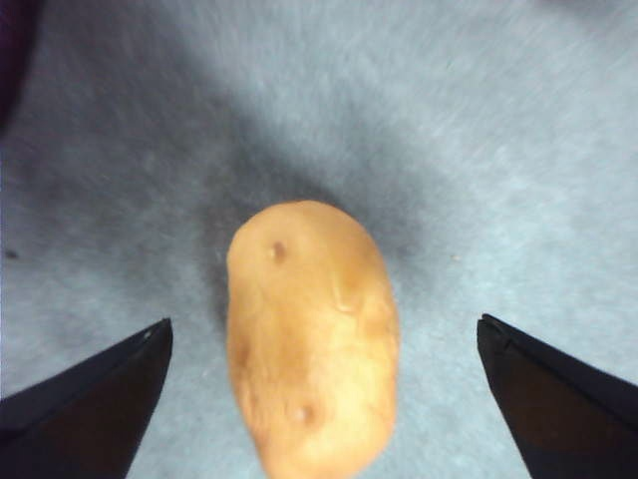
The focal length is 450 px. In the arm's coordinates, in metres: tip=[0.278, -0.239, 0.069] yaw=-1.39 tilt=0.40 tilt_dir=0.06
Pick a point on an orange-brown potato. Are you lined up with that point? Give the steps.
Orange-brown potato: at (311, 334)
Where the gripper would land: (326, 331)
Gap right in the image ≈ -0.004 m
Gap up in the image ≈ 0.000 m
Image right, in the arm's axes = (cos(yaw), sin(yaw)) = (cos(-1.39), sin(-1.39)) = (0.180, -0.984)
Image up, in the arm's axes = (-sin(yaw), cos(yaw)) = (0.984, 0.180)
Move = gap right · image right + gap up · image up = -0.004 · (0.180, -0.984) + 0.000 · (0.984, 0.180) = (-0.001, 0.004) m
Goal = tip + move = (0.278, -0.239) + (-0.001, 0.004) = (0.277, -0.235) m
Length of the move = √((-0.001)² + 0.004²) = 0.004 m
Lined up (within 0.02 m)? 0.004 < 0.02, so yes
